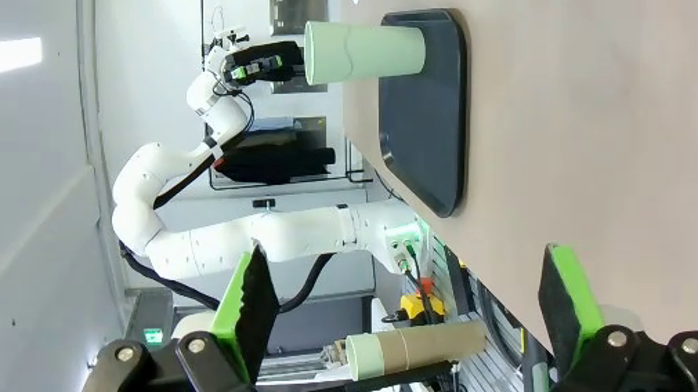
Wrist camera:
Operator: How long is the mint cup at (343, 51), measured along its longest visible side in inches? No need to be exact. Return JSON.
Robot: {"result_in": 6}
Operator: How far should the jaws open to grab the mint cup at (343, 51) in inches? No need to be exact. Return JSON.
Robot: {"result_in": 3}
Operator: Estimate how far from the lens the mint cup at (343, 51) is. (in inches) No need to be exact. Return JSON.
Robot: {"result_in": 25}
